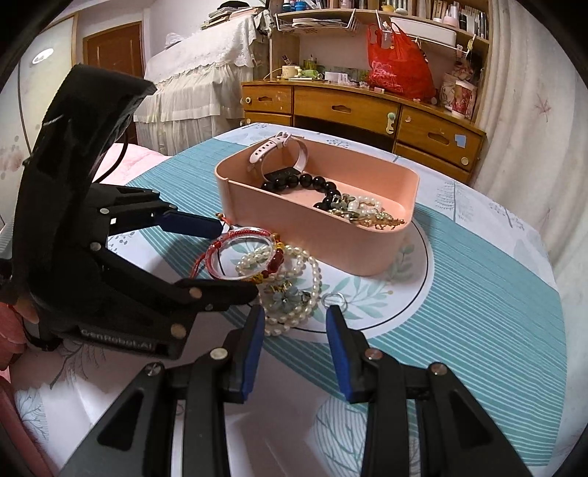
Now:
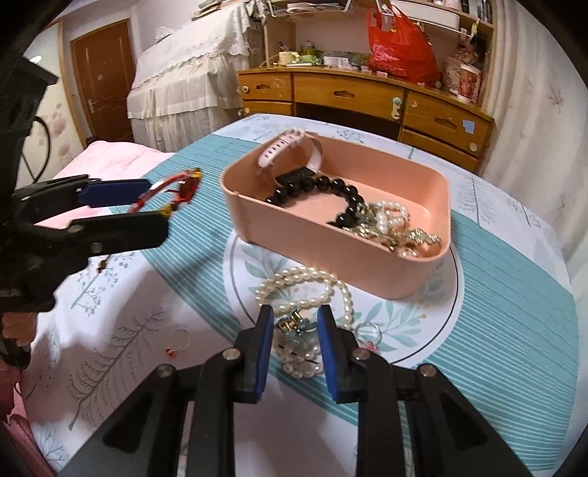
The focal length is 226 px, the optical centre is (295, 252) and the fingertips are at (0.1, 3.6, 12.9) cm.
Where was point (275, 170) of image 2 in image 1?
[264, 167]
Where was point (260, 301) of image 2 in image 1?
[241, 271]
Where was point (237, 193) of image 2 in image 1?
[227, 179]
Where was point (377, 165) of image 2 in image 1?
[357, 165]
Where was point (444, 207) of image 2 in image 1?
[412, 197]
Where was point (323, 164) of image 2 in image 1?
[308, 164]
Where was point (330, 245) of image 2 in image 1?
[306, 225]
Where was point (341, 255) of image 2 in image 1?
[315, 234]
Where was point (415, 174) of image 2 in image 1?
[390, 172]
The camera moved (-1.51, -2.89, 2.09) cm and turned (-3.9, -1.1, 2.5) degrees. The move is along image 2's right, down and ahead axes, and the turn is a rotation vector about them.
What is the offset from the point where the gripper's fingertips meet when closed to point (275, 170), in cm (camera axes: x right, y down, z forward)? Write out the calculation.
Same point in image 1: (264, 167)
Lens distortion: too large to triangulate
Estimated depth ≈ 22.5 cm
Right of the camera ≈ -2.0 cm
Down from the camera ≈ -8.7 cm
Offset = (right, down, depth) − fingertips = (-2.0, -8.7, 22.5) − (0.1, 3.6, 12.9) = (-2.1, -12.3, 9.6) cm
If I closed now, would that point be between the fingertips? no
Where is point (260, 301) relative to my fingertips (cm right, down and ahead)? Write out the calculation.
Same point in image 1: (241, 271)
Lens distortion: small
Corrected for the turn = (241, 271) rotated by (3.9, 1.1, -2.5) degrees = (246, 258)
Shift in y = 258 − 301 = -43 px
Pixels from centre = 258 − 252 = 6 px
Depth = (focal length × move down − pixels from centre × move ahead) / shift = (226 × (-2.89) − 6 × 2.09) / (-43) = (-653.14 − 12.54) / (-43) = -665.68 / (-43) = 15.5 cm
Right of the camera = (x − centre x) × depth / focal length = (260 − 295) × 15.5 / 226 = -2.4 cm
Down from the camera = (y − centre y) × depth / focal length = (301 − 252) × 15.5 / 226 = 3.4 cm
Offset = (right, down, depth) − fingertips = (-2.4, 3.4, 15.5) − (0.1, 3.6, 12.9) = (-2.5, -0.2, 2.6) cm
If I closed now, would that point be between the fingertips? no
